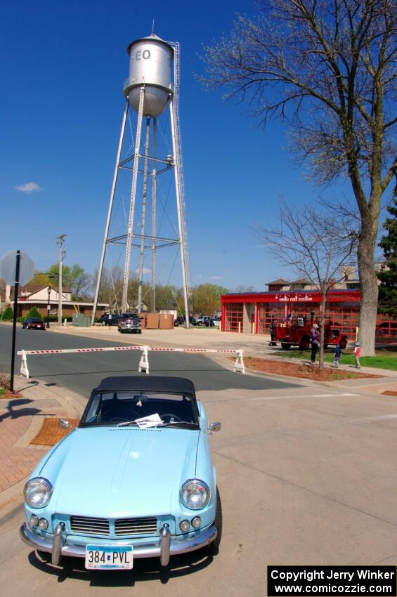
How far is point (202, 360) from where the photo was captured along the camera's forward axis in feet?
75.4

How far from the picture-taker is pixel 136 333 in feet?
150

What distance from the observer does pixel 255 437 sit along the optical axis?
8.38 meters

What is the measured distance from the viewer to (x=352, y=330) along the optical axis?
130ft

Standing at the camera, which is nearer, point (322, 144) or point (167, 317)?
point (322, 144)

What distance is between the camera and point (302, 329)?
94.0ft

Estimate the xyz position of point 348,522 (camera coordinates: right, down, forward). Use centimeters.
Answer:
(144, 217, 482)

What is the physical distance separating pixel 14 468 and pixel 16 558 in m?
2.23

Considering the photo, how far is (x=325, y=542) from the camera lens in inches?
171

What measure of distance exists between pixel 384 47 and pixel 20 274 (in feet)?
62.4

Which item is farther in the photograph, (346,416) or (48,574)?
(346,416)

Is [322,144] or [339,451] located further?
[322,144]

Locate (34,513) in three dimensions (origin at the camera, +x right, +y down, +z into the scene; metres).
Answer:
(-1.19, 1.55, 3.60)

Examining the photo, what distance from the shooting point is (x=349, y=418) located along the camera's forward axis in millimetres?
10328

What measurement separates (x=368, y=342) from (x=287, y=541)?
20789mm

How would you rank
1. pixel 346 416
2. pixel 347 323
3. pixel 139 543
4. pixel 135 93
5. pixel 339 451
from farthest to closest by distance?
pixel 135 93, pixel 347 323, pixel 346 416, pixel 339 451, pixel 139 543

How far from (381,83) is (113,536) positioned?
24016 mm

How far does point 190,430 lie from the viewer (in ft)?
16.0

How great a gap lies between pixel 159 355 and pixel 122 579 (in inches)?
793

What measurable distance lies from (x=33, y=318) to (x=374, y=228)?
130 feet

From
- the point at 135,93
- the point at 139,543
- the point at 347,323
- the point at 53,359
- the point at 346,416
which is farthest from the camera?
the point at 135,93

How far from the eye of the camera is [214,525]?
3.85 meters

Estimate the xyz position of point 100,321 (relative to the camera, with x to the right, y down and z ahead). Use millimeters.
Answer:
(-12196, 2852, 62312)
